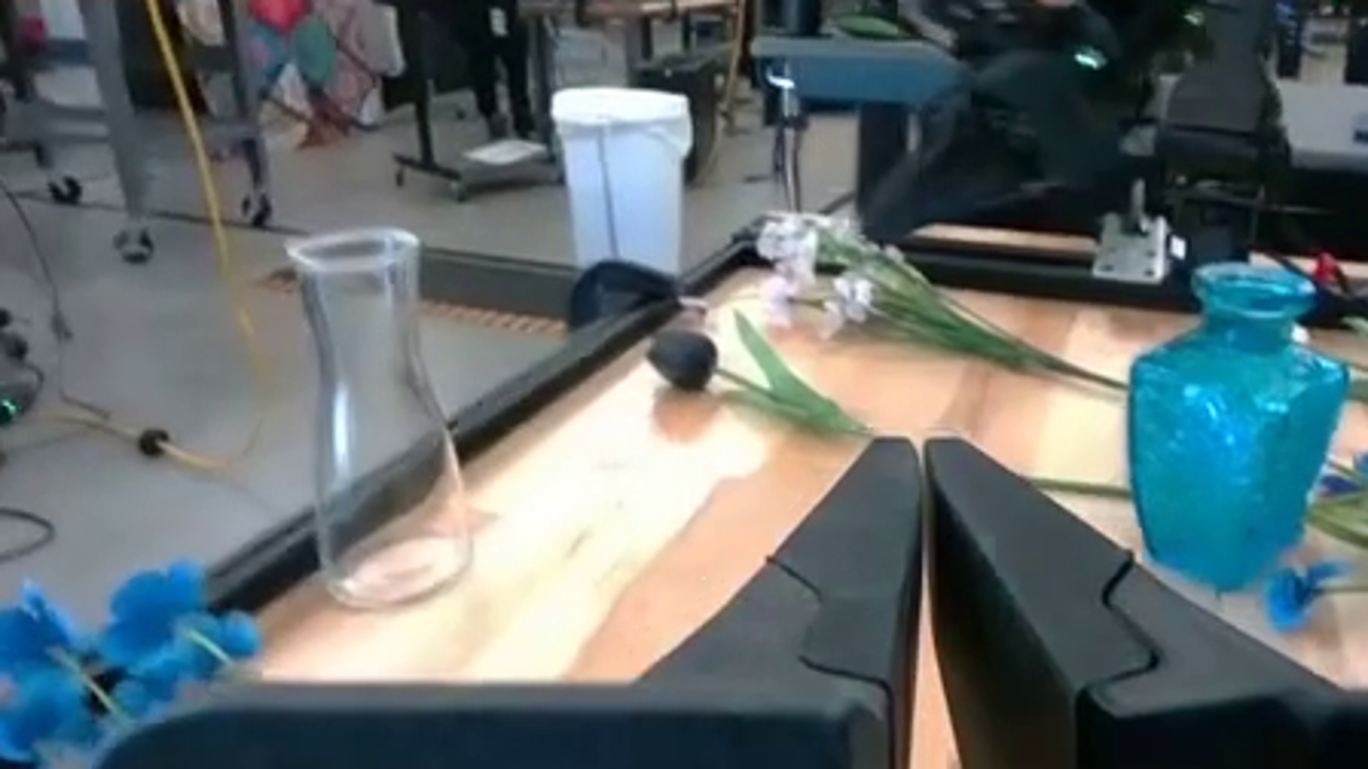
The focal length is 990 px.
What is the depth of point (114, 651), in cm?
30.6
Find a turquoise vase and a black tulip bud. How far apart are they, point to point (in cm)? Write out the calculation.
Turquoise vase: pixel (1235, 392), depth ≈ 38.2 cm
Black tulip bud: pixel (685, 346), depth ≈ 58.6 cm
Offset in the image plane ≈ 24.3 cm
Depth offset = 58.6 − 38.2 = 20.4 cm
Straight-line distance = √(offset in the image plane² + depth offset²) = √(24.3² + 20.4²) = 31.7 cm
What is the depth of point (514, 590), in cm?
40.6
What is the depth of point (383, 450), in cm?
38.4
